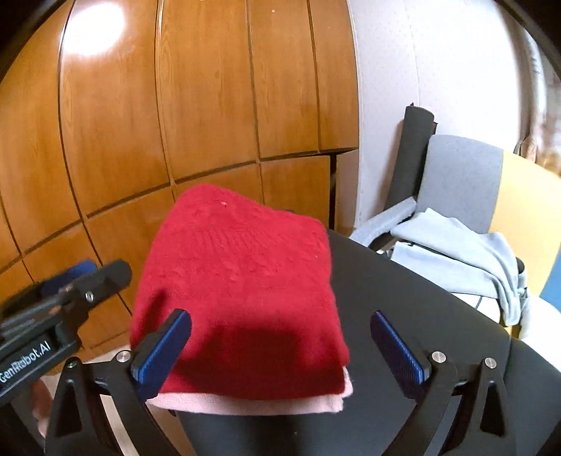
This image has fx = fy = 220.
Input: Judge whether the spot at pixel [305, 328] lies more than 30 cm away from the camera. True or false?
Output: false
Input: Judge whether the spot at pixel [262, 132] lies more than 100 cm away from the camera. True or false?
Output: false
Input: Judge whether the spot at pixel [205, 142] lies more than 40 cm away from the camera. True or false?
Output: true
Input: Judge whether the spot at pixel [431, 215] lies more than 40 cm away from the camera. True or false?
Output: true
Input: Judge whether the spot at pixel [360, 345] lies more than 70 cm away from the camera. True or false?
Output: false
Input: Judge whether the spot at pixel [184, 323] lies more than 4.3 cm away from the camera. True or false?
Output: true
